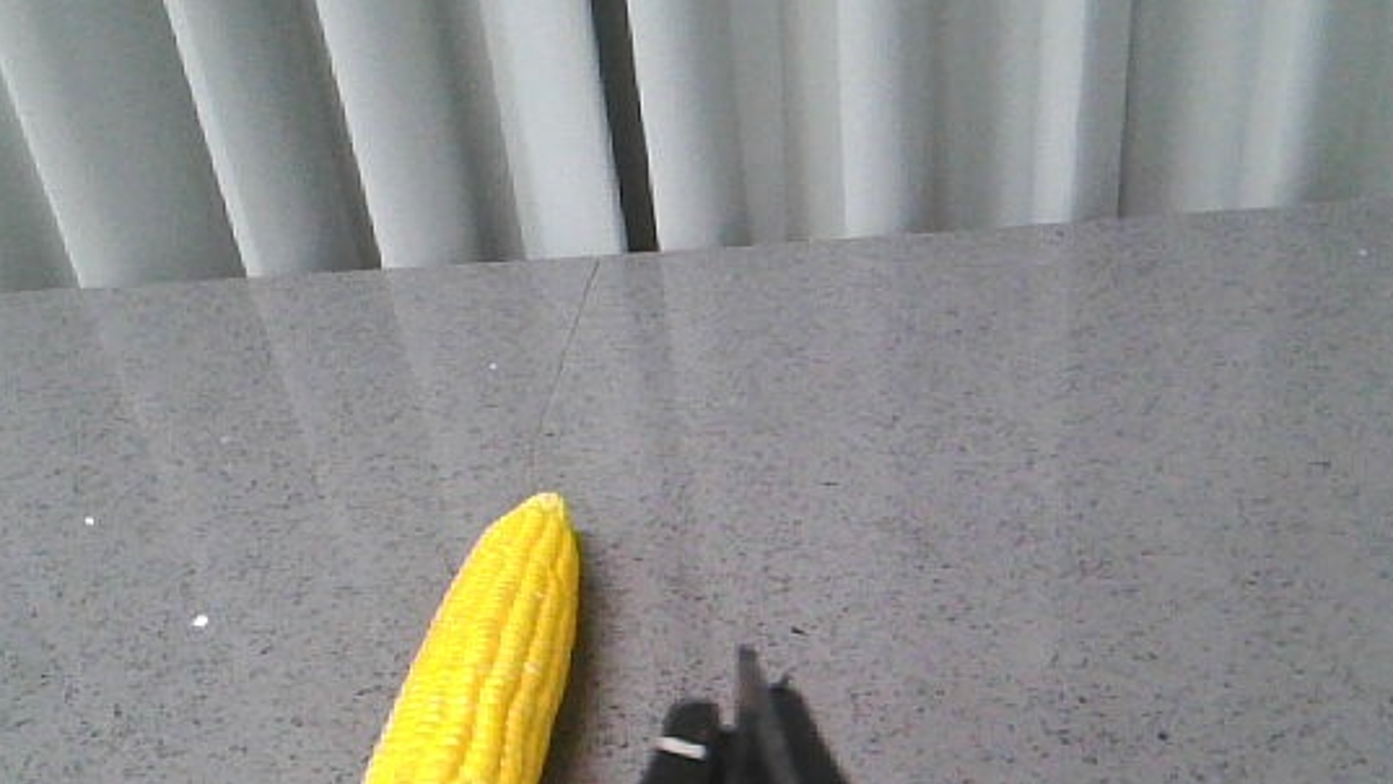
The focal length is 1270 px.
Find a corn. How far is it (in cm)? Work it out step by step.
Pixel: (452, 774)
Endpoints: (410, 670), (552, 719)
Span in the image = √((552 − 410)² + (719 − 670)²) = 150 px
Physical span ≈ 4.5 cm
Distance from the camera = focal length × physical span ÷ span in the image = 1270 × 4.5 ÷ 150 = 38.1 cm
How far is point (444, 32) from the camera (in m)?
0.746
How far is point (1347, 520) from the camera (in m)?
0.483
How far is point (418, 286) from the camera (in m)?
0.760
